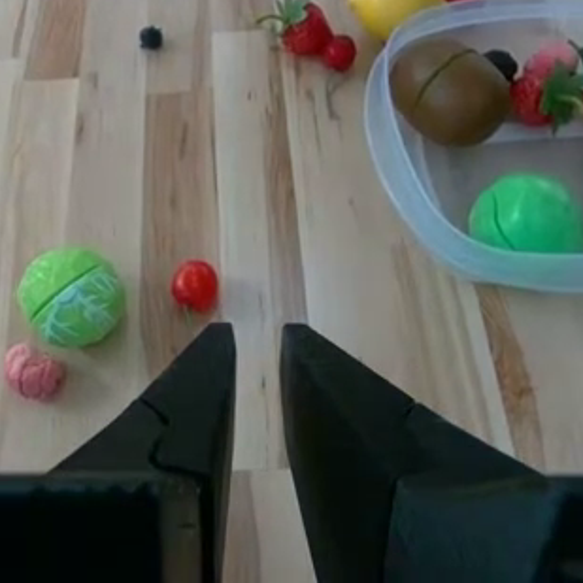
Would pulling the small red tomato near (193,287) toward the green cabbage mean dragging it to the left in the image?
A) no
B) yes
B)
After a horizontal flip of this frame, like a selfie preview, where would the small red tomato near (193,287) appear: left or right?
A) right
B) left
A)
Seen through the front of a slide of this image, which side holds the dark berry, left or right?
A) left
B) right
A)
